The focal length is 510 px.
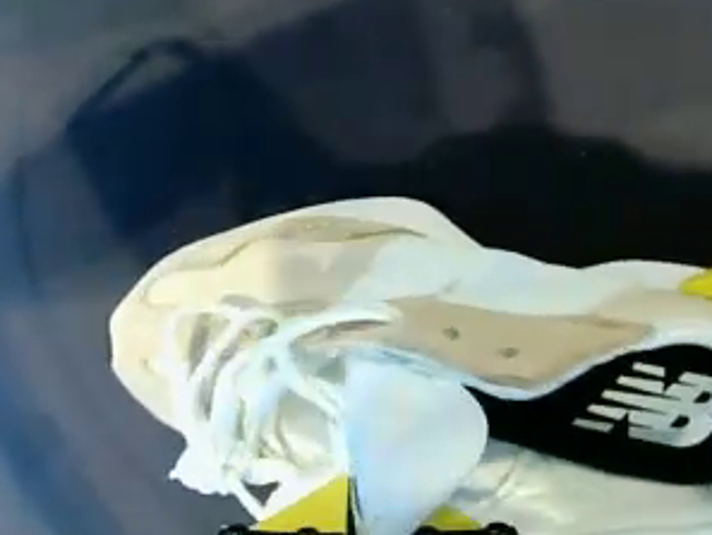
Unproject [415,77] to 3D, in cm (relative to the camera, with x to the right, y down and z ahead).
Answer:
(2.5, -8.2, 20.7)

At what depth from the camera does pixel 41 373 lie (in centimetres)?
30.0

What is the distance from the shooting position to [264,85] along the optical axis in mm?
228

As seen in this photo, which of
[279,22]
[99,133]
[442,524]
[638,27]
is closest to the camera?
[442,524]

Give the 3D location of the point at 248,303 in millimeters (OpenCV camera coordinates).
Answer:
(-35, 12, 161)

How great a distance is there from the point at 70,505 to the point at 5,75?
0.323 m

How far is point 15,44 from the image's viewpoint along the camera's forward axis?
0.923 ft

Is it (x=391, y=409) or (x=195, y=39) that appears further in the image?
(x=195, y=39)

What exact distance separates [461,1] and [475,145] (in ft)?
0.216

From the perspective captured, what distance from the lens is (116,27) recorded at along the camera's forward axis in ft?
0.824

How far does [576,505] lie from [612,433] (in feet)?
0.107

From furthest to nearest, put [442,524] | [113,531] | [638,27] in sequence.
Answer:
[113,531], [638,27], [442,524]

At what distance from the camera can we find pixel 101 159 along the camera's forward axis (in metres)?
0.262

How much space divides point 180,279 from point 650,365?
17.6cm

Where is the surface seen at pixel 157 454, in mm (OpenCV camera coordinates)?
(-120, 111, 274)

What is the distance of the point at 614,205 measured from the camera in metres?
0.189

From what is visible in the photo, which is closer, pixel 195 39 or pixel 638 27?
pixel 638 27

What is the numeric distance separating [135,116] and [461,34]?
0.574 feet

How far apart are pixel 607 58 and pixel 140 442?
32.1 centimetres

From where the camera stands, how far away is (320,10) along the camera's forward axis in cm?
21.5

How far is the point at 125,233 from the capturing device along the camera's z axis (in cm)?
26.1

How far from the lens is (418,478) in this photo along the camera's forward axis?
0.103 m

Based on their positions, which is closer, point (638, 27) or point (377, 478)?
point (377, 478)
